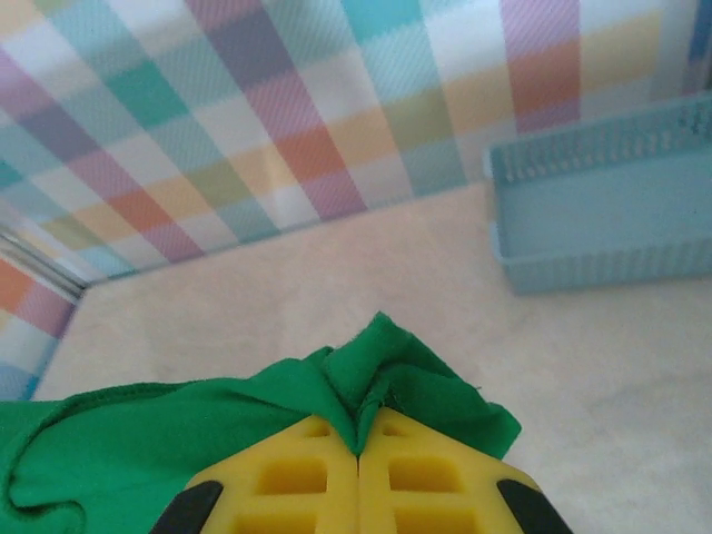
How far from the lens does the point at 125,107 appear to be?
632mm

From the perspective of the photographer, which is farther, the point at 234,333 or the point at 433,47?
the point at 234,333

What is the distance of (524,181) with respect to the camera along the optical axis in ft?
2.078

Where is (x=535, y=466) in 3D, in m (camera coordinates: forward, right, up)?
(0.426, 0.181, -0.195)

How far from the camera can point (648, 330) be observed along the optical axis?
0.460 m

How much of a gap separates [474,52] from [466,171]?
0.192 m

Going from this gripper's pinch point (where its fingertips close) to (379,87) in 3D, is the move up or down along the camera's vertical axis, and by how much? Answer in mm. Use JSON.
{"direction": "up", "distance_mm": 284}

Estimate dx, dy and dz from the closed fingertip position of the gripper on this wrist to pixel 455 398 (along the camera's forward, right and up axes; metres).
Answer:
(0.014, 0.024, 0.003)

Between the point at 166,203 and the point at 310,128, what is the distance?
31.3cm

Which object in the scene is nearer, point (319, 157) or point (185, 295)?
point (319, 157)

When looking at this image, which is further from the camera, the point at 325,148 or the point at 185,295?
the point at 185,295

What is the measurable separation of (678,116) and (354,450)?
2.115ft

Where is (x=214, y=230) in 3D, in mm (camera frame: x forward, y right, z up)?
(829, -260, 72)

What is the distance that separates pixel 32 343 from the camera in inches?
34.46

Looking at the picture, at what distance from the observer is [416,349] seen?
102 mm

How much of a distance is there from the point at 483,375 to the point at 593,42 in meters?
0.436

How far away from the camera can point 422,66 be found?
57.3cm

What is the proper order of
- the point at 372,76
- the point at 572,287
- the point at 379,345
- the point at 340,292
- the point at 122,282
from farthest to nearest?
the point at 122,282, the point at 340,292, the point at 372,76, the point at 572,287, the point at 379,345

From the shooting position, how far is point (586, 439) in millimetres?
423

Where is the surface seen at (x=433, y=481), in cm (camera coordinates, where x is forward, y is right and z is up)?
(7.2, 1.4, -3.5)

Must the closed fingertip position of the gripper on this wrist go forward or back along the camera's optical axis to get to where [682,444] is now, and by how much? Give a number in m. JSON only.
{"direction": "forward", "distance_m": 0.300}

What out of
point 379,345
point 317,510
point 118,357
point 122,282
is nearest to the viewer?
point 317,510

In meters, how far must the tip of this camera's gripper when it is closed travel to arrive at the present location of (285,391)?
0.018

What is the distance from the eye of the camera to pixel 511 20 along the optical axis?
526mm

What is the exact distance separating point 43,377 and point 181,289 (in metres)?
0.310

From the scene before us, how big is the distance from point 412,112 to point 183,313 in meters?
0.510

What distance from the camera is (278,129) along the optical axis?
65.5 centimetres
